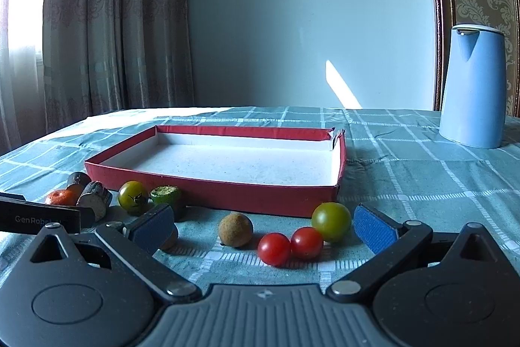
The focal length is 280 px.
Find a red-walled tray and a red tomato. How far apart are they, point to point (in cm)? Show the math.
Red-walled tray: pixel (247, 169), depth ~ 37.7 cm
Red tomato: pixel (274, 245), depth ~ 19.7 cm
Offset in the image plane ~ 4.8 cm
Depth offset = 37.7 - 19.7 = 18.0 cm
Total distance = sqrt(offset in the image plane**2 + depth offset**2) = sqrt(4.8**2 + 18.0**2) = 18.6 cm
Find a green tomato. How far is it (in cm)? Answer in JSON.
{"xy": [330, 219], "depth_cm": 21.5}
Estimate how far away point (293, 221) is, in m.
0.26
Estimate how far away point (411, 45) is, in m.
0.98
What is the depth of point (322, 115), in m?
0.66
